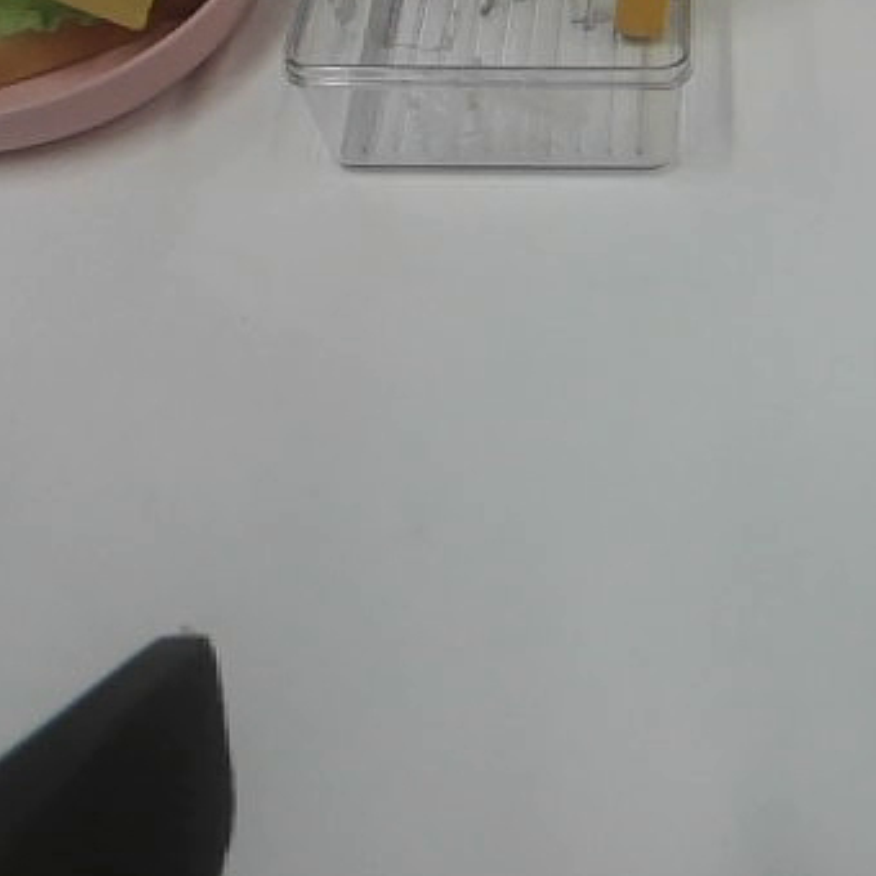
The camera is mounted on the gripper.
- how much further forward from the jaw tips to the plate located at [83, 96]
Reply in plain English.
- Looking down the gripper's axis, the fingertips are behind the plate located at [83, 96] by 347 millimeters.
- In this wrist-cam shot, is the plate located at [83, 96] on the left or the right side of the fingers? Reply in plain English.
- The plate located at [83, 96] lies to the gripper's left.
